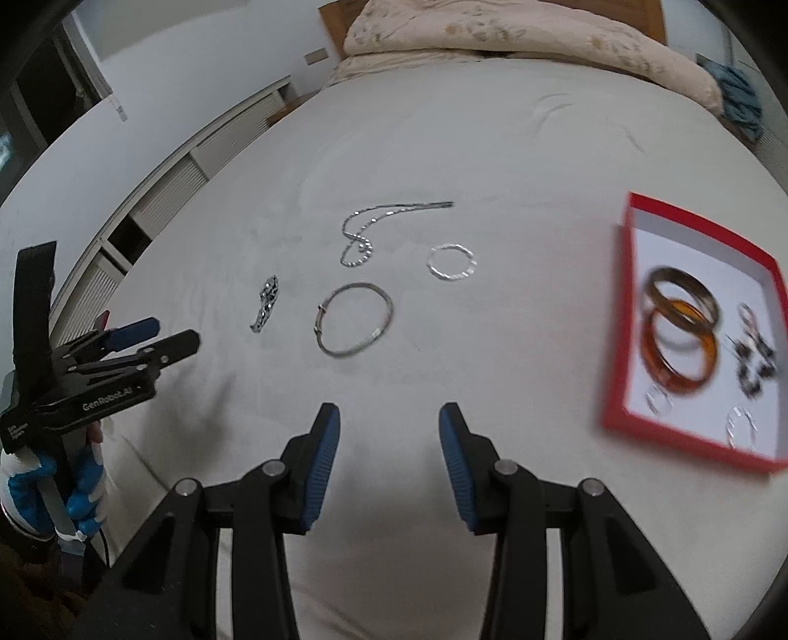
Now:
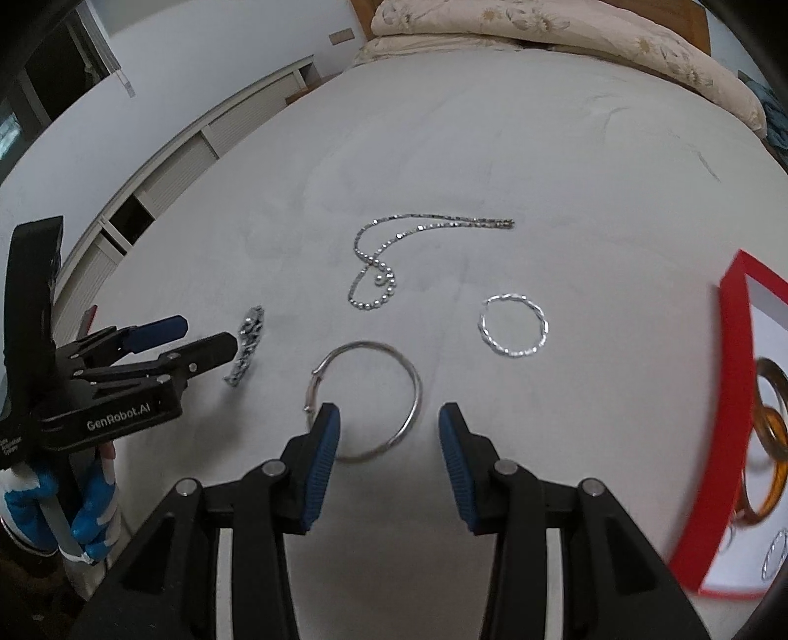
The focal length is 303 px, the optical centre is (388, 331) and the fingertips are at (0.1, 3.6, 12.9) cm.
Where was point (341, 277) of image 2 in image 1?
[333, 250]
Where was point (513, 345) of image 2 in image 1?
[451, 273]
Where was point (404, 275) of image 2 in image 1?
[378, 244]
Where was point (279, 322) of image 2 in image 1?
[290, 284]
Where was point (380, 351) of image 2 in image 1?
[364, 288]
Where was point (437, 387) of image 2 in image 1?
[402, 303]
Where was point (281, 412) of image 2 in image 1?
[297, 338]
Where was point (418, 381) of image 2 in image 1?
[390, 301]
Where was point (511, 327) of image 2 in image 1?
[449, 263]
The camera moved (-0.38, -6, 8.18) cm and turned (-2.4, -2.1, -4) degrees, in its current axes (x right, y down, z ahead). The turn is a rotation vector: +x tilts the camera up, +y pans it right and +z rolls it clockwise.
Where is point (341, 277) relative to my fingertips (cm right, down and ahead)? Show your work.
Same point in image 1: (333, 250)
Lens distortion: too large to triangulate
Estimated depth: about 21.9 cm
Right of the camera = (x - centre x) * depth / focal length = (341 - 388) * 21.9 / 303 = -3.4 cm
Down from the camera = (y - centre y) * depth / focal length = (277 - 331) * 21.9 / 303 = -3.9 cm
From the fingertips = (right, down, depth) - fingertips = (-3.4, -3.9, 21.9) - (0.1, 3.6, 12.9) = (-3.5, -7.5, 9.0) cm
Between the fingers? no
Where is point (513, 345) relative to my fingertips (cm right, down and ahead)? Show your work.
Same point in image 1: (451, 273)
Lens distortion: small
With the camera's turn undone = (451, 273) rotated by (2.4, 2.1, 4) degrees = (468, 264)
Disparity in y = 264 - 345 = -81 px
Pixels from centre = 264 - 331 = -67 px
Depth = (focal length * move down - pixels from centre * move ahead) / disparity = (303 * (-6) - (-67) * 8.18) / (-81) = (-1818 - (-548.06)) / (-81) = -1269.94 / (-81) = 15.7 cm
Right of the camera: about 6.9 cm
Down from the camera: about 0.8 cm
From the fingertips = (right, down, depth) - fingertips = (6.9, 0.8, 15.7) - (0.1, 3.6, 12.9) = (6.8, -2.8, 2.8) cm
Between the fingers? no
